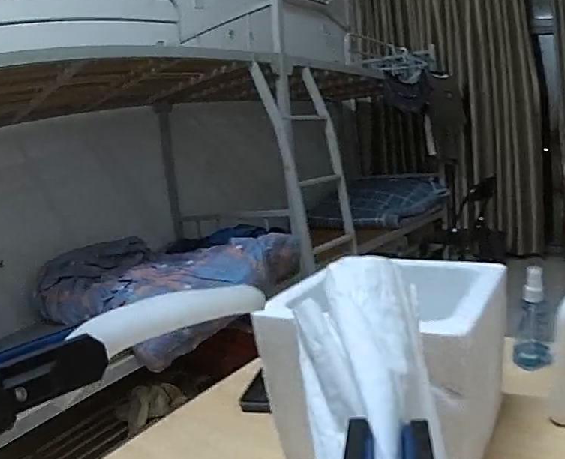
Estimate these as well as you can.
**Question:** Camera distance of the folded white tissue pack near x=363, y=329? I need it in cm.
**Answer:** 13.1 cm from the camera.

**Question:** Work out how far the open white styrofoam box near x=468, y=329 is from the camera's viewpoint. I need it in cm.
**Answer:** I'd estimate 27.3 cm.

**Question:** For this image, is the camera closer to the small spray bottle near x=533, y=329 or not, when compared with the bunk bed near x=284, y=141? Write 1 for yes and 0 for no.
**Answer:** 1

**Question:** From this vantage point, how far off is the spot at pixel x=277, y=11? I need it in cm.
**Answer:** The depth is 201.7 cm.

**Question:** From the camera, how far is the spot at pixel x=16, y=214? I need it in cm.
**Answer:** 204.3 cm from the camera.

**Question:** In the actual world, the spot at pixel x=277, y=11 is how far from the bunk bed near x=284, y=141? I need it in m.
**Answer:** Estimated: 0.677 m.

